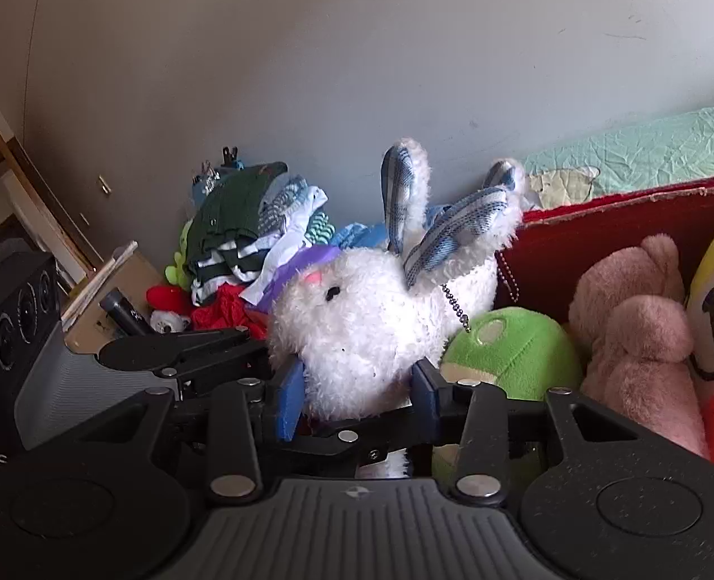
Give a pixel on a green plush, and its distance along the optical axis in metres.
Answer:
[516,352], 0.167 metres

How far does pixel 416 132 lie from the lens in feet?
2.202

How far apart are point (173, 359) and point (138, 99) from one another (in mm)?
1102

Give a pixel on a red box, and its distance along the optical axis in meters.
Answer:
[617, 217], 0.184 meters

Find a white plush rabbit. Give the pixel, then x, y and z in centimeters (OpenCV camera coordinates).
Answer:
(358, 329), at (0.1, 1.3, 13.5)

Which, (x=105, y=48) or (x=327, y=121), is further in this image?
(x=105, y=48)

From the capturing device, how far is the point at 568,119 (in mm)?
520

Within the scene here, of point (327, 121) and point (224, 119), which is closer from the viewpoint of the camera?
point (327, 121)

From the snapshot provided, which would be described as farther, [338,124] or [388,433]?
[338,124]

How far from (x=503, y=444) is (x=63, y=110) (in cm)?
181.3

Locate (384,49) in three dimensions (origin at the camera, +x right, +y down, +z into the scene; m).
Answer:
(0.043, -0.380, 0.586)

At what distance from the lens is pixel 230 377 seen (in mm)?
193

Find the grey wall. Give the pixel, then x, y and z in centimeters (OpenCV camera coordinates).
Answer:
[358, 36], at (0.3, -40.6, 58.9)

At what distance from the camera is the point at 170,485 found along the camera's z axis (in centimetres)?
5.5

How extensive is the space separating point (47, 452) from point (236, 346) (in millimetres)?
150

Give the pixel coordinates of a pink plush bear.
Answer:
(634,340)

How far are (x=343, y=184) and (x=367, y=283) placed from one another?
2.405ft

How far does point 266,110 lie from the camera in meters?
0.797

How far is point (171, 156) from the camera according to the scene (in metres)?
1.077

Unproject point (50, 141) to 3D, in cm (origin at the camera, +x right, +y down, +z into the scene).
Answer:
(-146.1, -67.3, 150.6)

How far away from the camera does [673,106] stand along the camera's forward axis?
412 mm

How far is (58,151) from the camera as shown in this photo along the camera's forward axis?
1.517 m
